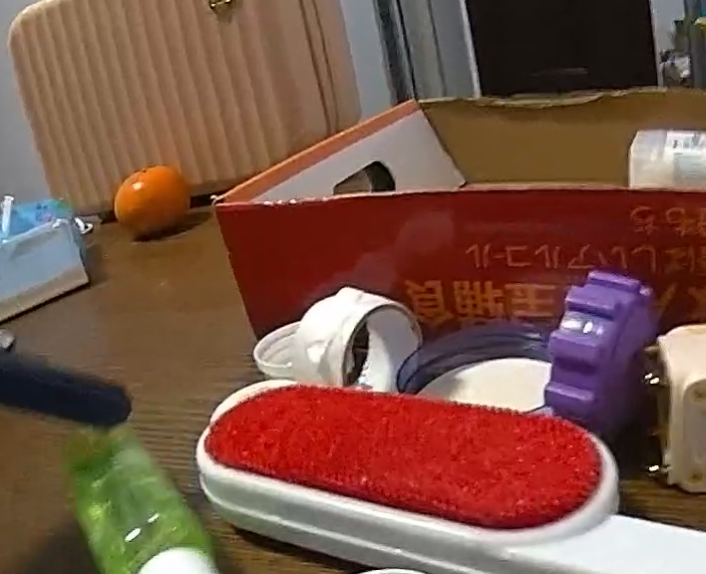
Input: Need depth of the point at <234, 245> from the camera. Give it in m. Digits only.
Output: 0.327
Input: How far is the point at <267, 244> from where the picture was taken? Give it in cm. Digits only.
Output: 31.9
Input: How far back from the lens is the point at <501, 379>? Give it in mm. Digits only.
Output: 260
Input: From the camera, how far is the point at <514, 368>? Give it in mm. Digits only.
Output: 266
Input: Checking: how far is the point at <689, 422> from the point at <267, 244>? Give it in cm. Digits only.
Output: 19.3
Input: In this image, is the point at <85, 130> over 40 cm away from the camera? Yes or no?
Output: Yes
